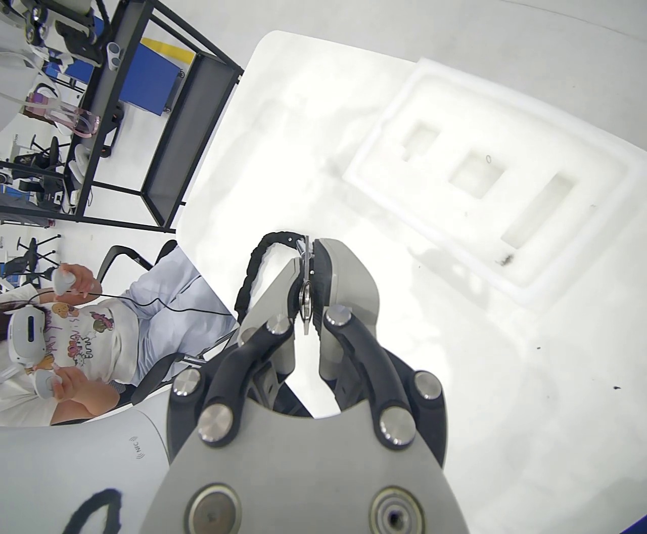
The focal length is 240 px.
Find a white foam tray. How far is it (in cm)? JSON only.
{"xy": [502, 178], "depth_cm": 29.3}
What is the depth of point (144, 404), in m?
0.448
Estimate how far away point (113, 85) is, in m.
0.730
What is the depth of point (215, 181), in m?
0.624
